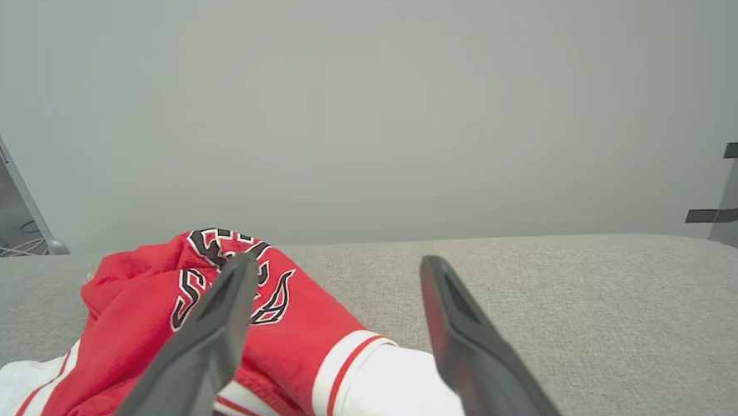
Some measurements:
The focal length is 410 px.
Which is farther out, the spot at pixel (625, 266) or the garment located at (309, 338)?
the spot at pixel (625, 266)
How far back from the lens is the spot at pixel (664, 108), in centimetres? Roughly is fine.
55cm
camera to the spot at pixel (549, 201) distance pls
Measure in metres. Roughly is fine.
0.62m
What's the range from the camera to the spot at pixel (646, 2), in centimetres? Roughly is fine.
50cm
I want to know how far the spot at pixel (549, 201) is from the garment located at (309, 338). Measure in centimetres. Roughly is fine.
50cm
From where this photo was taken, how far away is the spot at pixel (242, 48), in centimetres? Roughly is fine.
58cm
